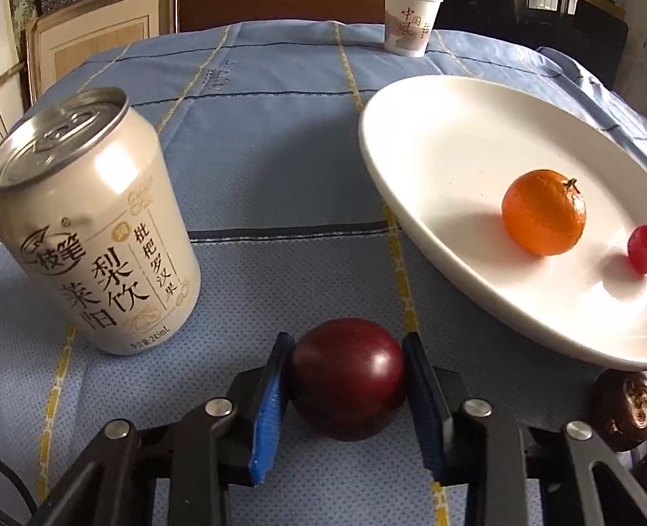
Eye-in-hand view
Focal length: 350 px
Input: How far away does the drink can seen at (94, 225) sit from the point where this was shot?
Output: About 3 inches
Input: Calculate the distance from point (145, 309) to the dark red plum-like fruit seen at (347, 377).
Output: About 3 inches
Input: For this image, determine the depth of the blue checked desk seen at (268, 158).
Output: About 8 inches
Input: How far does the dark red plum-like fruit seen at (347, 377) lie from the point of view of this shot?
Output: About 4 inches
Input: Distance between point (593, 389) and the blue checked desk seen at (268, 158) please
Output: About 9 inches
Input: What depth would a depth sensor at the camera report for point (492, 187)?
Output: About 8 inches
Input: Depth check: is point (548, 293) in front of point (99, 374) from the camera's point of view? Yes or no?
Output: No
